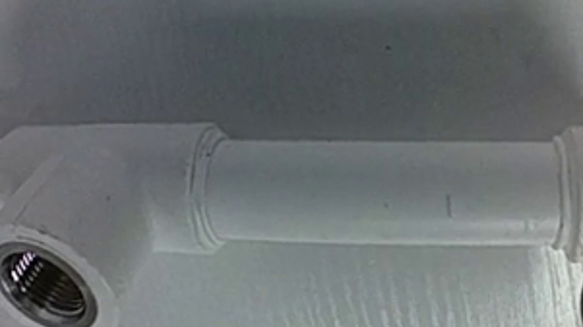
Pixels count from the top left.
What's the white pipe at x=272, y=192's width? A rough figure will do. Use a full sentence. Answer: In reality, the white pipe at x=272, y=192 is 2 cm wide.
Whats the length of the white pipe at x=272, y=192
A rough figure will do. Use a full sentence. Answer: At full length, the white pipe at x=272, y=192 measures close to 8 cm.
